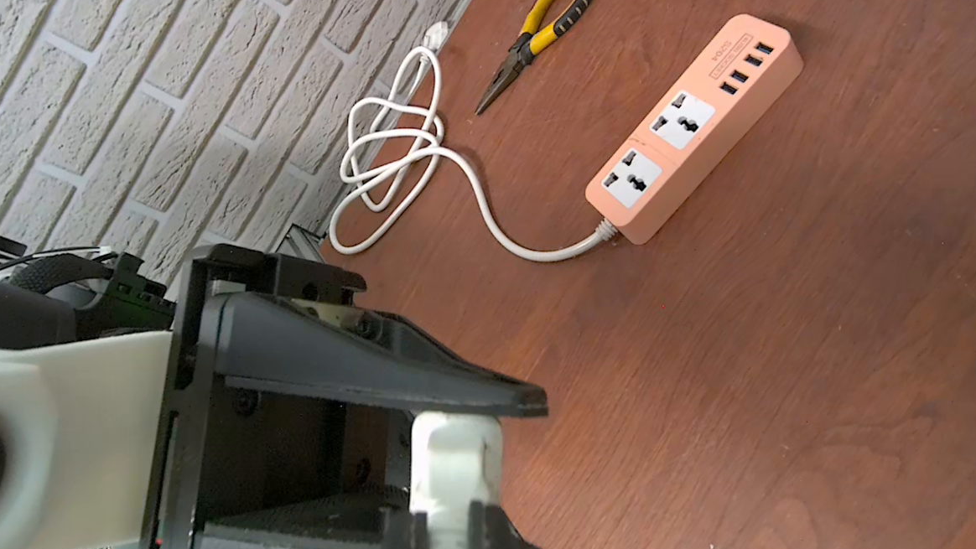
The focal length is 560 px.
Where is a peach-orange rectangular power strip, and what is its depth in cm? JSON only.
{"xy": [738, 77], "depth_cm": 37.8}
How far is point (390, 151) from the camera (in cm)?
68.3
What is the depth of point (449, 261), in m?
0.540
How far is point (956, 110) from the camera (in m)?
0.312
